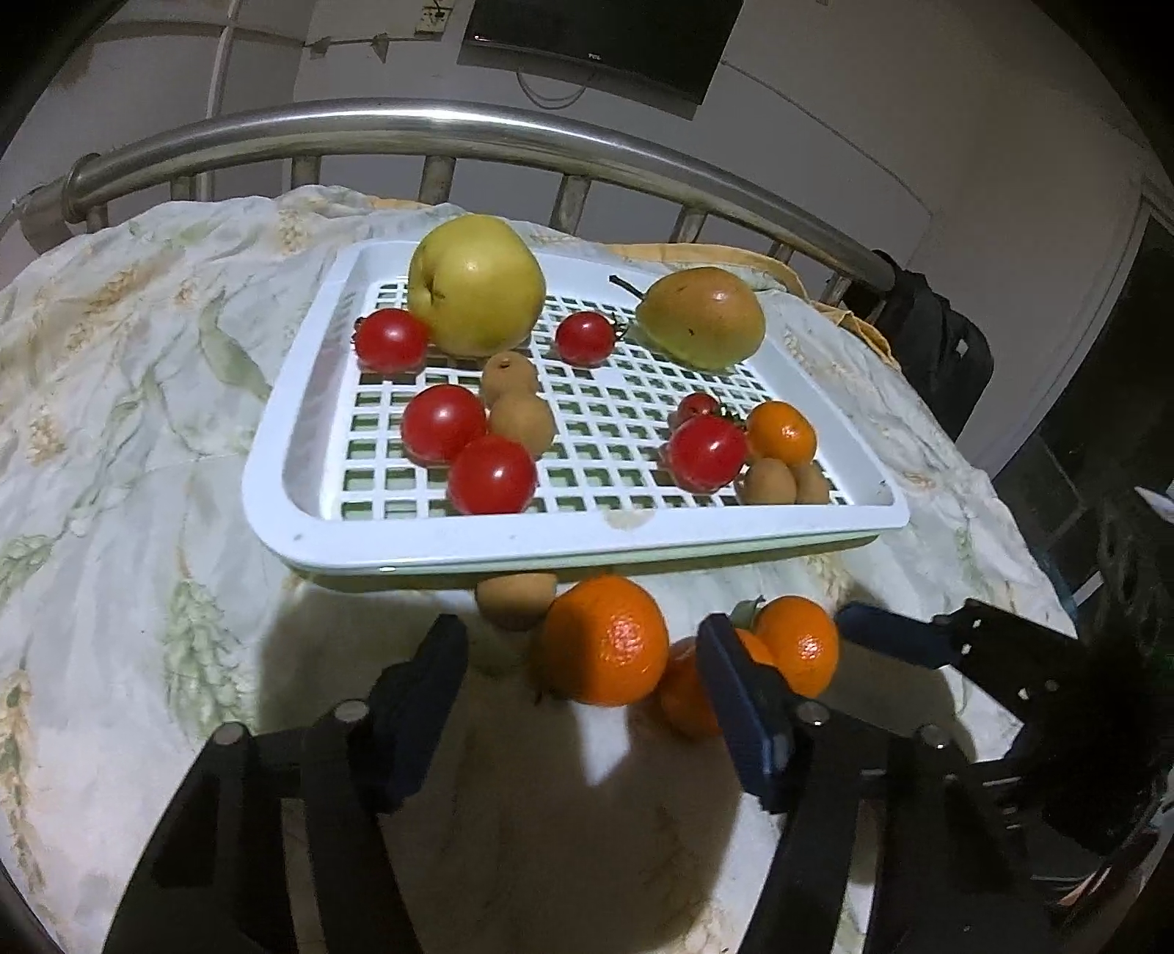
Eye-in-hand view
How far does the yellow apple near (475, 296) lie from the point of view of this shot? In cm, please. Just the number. 17.3
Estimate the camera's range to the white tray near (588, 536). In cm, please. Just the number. 12.9
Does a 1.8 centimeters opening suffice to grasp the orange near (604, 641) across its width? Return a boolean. False
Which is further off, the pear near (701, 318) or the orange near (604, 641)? pear
